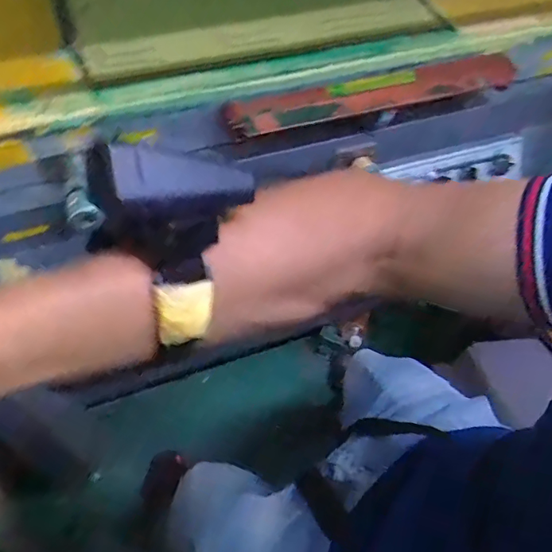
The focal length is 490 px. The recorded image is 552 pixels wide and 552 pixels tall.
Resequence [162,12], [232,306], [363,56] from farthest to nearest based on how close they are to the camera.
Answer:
[162,12]
[363,56]
[232,306]

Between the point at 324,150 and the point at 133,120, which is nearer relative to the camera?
the point at 133,120

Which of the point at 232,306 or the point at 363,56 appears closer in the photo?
the point at 232,306

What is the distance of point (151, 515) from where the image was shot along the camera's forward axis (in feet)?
3.713

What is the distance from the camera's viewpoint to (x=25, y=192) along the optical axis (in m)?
0.570

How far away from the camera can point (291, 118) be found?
58.3cm

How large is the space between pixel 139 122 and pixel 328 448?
3.032 ft

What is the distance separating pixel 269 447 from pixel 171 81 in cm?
92.0

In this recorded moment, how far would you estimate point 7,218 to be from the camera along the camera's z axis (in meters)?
0.574

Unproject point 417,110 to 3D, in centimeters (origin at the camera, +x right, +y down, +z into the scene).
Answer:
(18.4, -21.5, 63.7)

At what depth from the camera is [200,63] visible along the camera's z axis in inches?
23.05

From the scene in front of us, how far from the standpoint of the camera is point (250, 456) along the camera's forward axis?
1.231 meters

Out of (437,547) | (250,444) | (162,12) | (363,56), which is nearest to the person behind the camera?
(437,547)

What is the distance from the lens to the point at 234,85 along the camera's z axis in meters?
0.573

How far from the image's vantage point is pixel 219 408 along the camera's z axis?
1.200 meters

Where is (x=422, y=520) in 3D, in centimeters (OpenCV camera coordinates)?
(16.3, 27.1, 54.6)

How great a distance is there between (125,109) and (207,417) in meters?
0.847

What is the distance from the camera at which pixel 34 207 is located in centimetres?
57.9

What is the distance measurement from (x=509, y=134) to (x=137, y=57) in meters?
0.547

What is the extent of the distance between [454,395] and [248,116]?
0.437 meters

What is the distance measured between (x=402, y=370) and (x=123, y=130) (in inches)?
20.40

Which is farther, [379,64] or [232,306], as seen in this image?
[379,64]

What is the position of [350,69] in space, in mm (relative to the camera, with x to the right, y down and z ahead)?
(93, -257, 612)
